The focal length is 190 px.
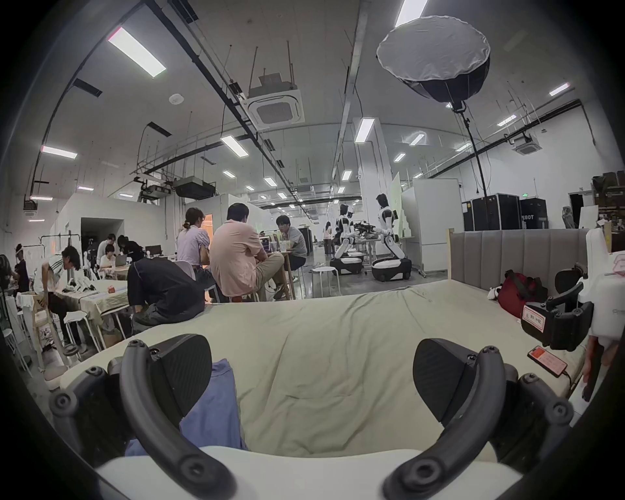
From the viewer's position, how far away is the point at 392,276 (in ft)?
9.53

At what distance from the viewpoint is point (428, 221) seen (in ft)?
9.26

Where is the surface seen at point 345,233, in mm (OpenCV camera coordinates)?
(683, -355, 3833)

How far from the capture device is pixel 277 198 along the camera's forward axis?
7.13 meters

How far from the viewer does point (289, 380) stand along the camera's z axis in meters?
0.43

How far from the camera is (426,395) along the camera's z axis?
63mm

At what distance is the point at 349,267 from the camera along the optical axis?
379.8 cm

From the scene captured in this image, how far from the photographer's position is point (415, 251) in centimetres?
318.7

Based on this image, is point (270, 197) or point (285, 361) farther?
point (270, 197)

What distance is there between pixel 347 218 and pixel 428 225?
1691 millimetres

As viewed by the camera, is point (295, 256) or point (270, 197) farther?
point (270, 197)

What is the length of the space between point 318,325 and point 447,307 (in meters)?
0.63

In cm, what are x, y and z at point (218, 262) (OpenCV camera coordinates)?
(-78.8, 9.5, 141.6)

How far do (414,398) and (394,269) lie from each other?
2.80 meters

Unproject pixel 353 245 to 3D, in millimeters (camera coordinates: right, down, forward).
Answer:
(933, -120, 4180)

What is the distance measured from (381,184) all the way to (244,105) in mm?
4566

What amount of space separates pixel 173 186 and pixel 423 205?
7.17 meters

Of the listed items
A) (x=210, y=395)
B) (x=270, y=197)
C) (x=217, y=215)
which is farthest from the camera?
(x=270, y=197)

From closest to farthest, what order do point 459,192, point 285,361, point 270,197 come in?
point 285,361, point 459,192, point 270,197

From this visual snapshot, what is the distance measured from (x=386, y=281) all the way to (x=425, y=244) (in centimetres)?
95.6

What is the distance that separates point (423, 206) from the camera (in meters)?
2.81

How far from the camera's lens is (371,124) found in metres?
3.48

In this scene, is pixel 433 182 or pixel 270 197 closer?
pixel 433 182
